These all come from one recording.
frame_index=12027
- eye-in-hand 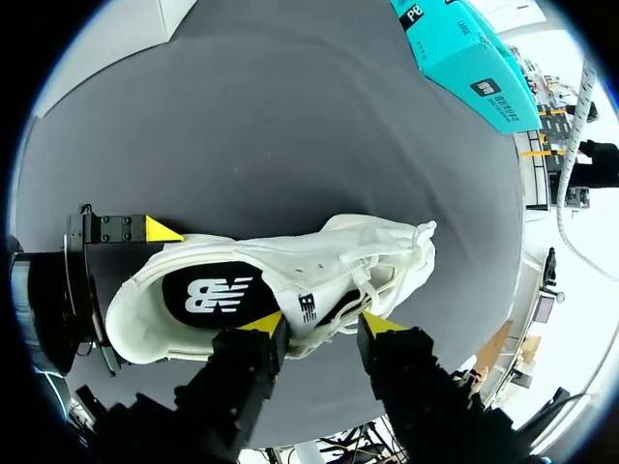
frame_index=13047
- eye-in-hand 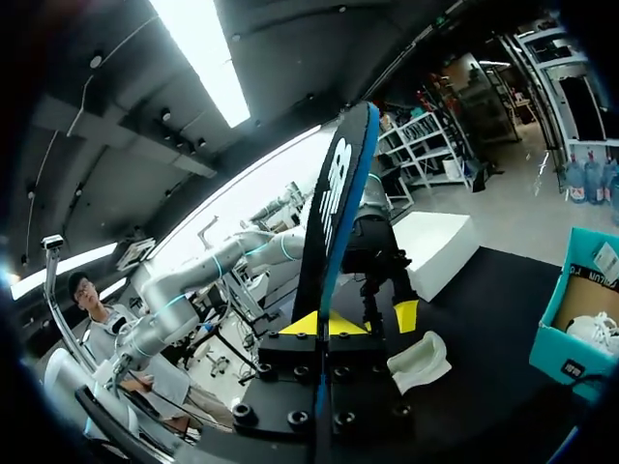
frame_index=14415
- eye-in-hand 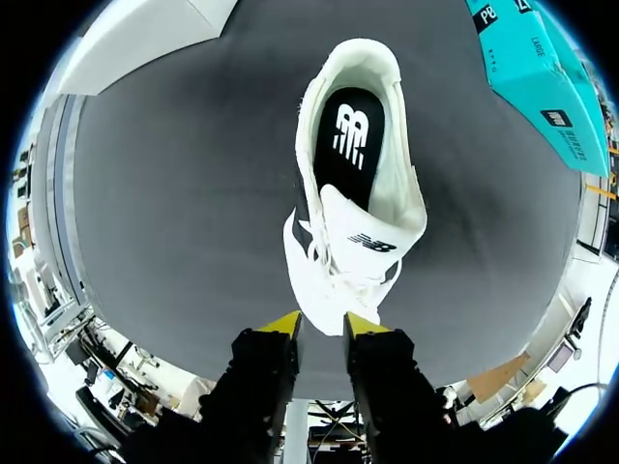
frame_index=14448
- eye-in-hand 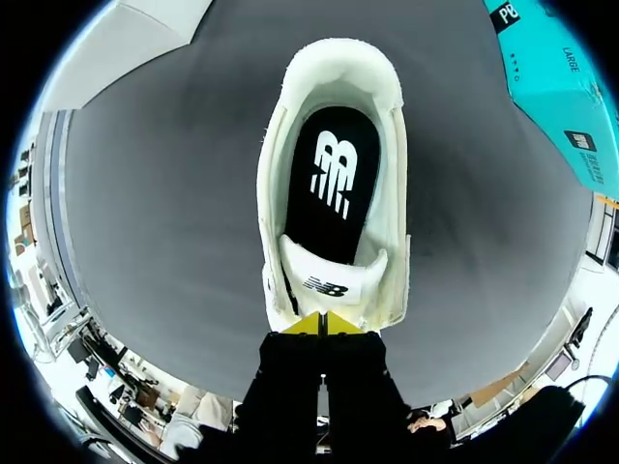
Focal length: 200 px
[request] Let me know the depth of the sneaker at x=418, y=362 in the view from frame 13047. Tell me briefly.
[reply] It's about 37 cm away.
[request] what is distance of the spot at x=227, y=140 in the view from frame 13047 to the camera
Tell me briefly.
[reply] 393 cm or so.
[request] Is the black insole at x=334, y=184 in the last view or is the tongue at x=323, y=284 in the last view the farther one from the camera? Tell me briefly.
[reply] The more distant is the black insole.
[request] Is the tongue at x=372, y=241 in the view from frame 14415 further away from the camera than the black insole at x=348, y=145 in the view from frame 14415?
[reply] No.
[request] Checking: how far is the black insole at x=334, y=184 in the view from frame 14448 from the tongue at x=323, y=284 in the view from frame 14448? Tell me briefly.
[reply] Looks like 7 cm.
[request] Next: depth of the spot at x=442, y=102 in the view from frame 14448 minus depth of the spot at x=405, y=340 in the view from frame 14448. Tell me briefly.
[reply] That's about -10 cm.
